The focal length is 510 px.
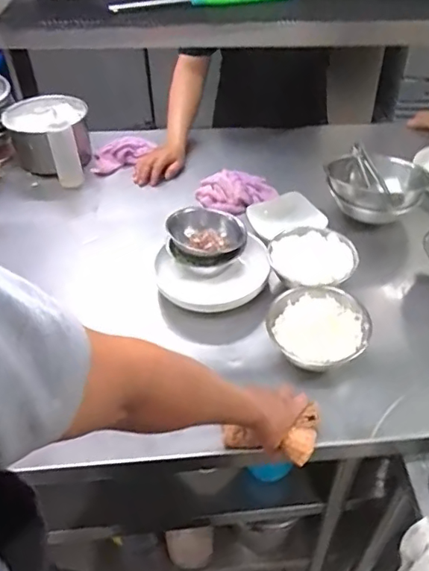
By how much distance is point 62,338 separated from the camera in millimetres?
307

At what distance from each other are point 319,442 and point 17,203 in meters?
0.91

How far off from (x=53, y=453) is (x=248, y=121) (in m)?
1.17

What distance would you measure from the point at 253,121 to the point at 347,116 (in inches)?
15.10

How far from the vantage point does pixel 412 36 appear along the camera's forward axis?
28.60 inches

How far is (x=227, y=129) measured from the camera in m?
1.52

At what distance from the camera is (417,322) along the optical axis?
0.95 meters

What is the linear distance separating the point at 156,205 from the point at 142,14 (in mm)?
607

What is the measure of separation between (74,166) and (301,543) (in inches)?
41.90

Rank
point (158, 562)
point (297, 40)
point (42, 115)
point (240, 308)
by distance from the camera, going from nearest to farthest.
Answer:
point (297, 40) → point (240, 308) → point (158, 562) → point (42, 115)

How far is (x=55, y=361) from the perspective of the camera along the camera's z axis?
11.89 inches

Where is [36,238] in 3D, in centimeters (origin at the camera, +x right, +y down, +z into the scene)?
(-41.0, -11.2, 122.0)

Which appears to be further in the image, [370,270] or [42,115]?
[42,115]

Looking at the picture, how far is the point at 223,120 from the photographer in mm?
1564

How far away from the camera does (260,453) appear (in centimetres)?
76.6

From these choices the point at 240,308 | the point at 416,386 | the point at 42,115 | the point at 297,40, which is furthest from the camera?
the point at 42,115

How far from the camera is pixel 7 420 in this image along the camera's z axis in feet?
0.91

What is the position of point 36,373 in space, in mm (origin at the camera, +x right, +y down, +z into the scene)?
(-96, 48, 289)

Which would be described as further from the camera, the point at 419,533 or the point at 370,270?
the point at 370,270

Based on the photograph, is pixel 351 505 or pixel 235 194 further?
pixel 235 194

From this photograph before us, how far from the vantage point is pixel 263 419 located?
641 millimetres

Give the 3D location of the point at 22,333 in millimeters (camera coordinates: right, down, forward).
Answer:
(-101, 25, 281)

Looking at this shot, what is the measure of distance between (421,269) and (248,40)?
60.1cm
